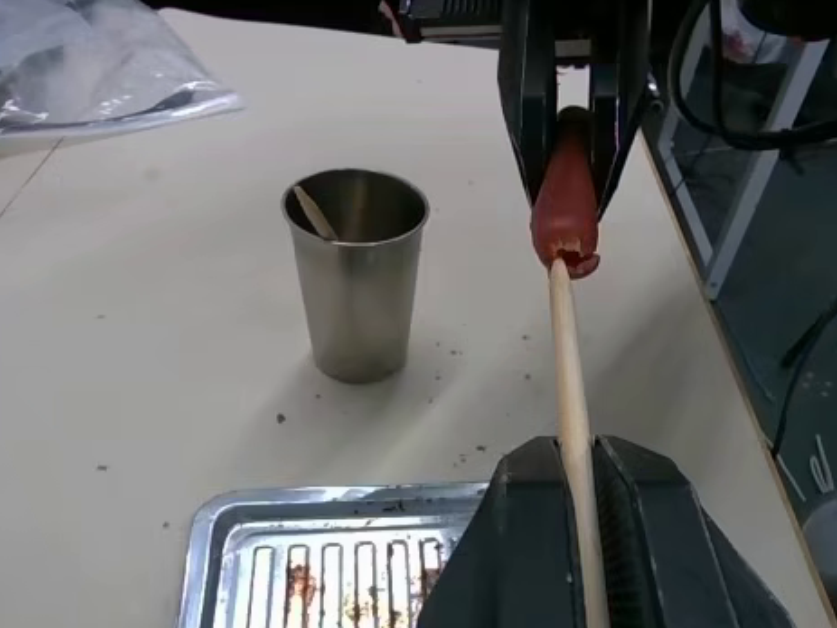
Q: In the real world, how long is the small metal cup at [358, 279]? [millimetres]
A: 94 mm.
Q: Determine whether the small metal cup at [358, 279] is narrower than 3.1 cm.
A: Nope.
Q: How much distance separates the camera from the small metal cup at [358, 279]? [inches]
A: 11.3 in.
